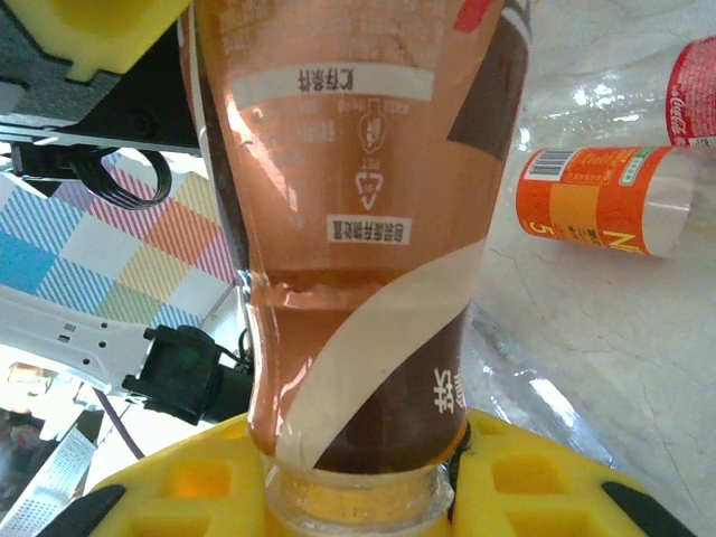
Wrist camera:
The camera sees the orange-labelled bottle at pixel (593, 203) at a depth of 9.3 in.
The range from the camera to the spot at pixel (462, 499) is 2.3 in.
In this image, the depth of the spot at pixel (616, 166) is roughly 9.1 in.
The depth of the spot at pixel (188, 113) is 4.0 in.
The distance of the orange-labelled bottle at pixel (593, 203) from the spot at pixel (462, 499) is about 8.7 in.
